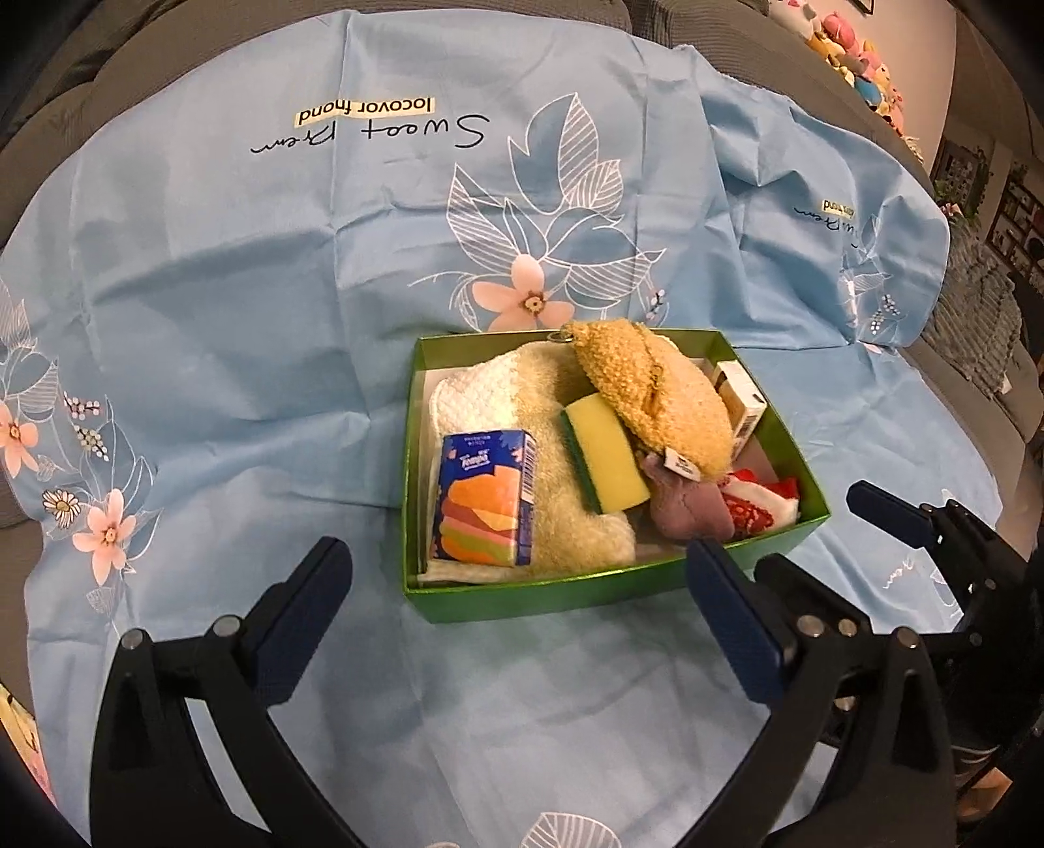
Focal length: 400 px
Prompt: What's the depth of the green box in this frame, in inches?
Response: approximately 7.7 inches

Prompt: What's the depth of the blue flowered cloth in this frame, in inches?
Response: approximately 8.4 inches

Prompt: What's the depth of the round fuzzy yellow plush at pixel (683, 416) in this frame, in inches?
Response: approximately 7.6 inches

Prompt: What's the depth of the yellow sponge at pixel (596, 439) in this frame, in inches?
Response: approximately 8.1 inches

